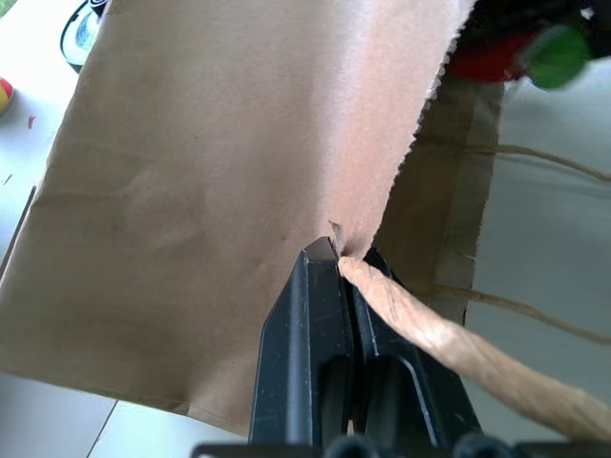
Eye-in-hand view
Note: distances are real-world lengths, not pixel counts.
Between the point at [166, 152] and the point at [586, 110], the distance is 7.6 inches.
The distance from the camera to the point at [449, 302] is 6.5 inches.
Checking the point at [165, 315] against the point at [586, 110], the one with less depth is the point at [165, 315].
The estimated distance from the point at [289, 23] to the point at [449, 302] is 5.0 inches.
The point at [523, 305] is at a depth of 6.1 inches.
